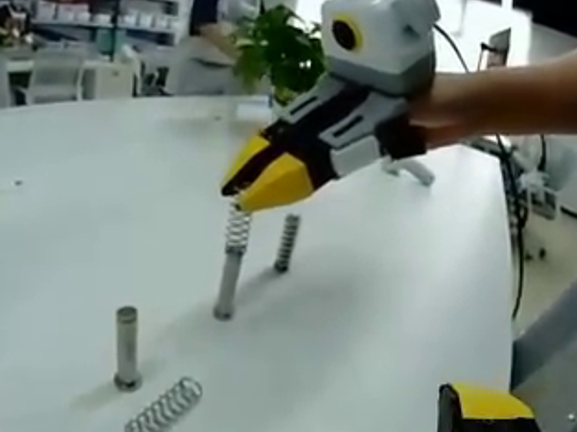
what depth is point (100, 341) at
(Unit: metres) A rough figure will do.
0.23
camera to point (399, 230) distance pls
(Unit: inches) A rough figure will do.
21
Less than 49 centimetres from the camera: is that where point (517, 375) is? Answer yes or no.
Yes
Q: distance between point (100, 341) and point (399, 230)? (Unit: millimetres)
415
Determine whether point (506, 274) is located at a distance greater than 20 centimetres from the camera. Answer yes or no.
Yes
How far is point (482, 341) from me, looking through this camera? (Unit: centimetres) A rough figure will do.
32
